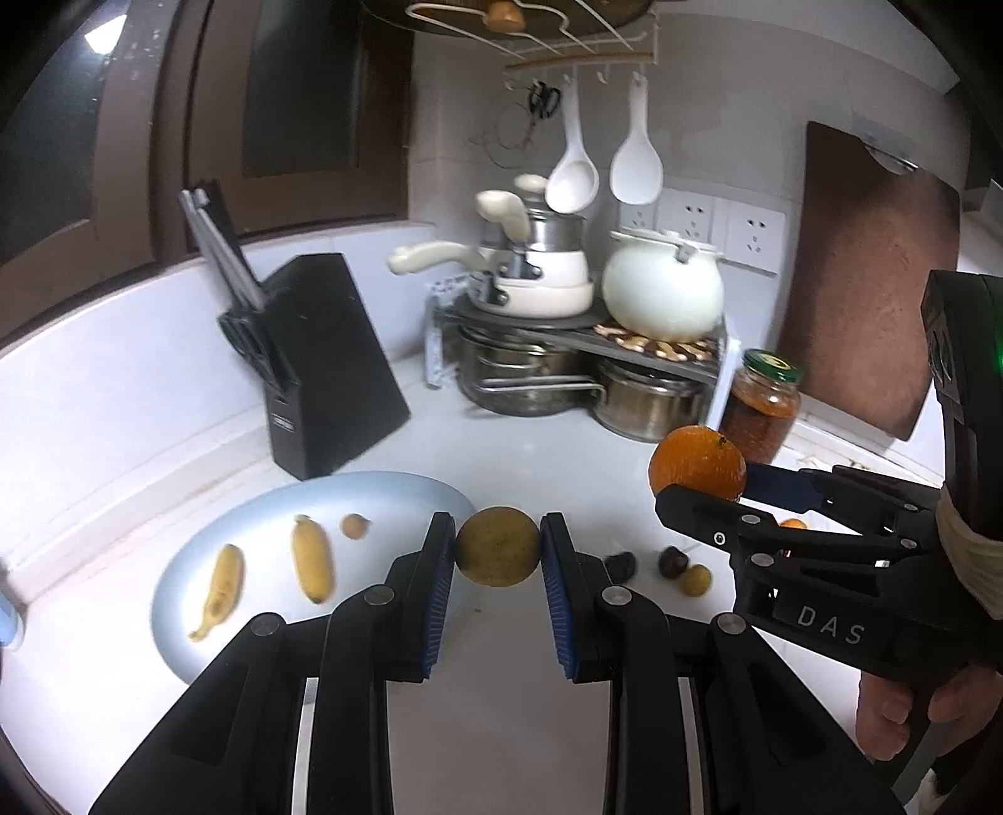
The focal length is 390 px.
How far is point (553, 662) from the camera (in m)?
0.23
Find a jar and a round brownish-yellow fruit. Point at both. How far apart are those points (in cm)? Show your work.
Jar: pixel (764, 403), depth ~ 36.0 cm
Round brownish-yellow fruit: pixel (499, 538), depth ~ 11.2 cm
Difference across the image ~ 30.8 cm
Depth difference = 36.0 - 11.2 = 24.8 cm
Distance = sqrt(difference across the image**2 + depth difference**2) = sqrt(30.8**2 + 24.8**2) = 39.5 cm
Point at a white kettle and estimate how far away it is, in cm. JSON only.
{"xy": [663, 287], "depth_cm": 38.6}
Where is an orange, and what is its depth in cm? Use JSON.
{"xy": [694, 456], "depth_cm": 14.7}
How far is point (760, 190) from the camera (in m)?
0.36
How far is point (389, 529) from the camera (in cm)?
33.7
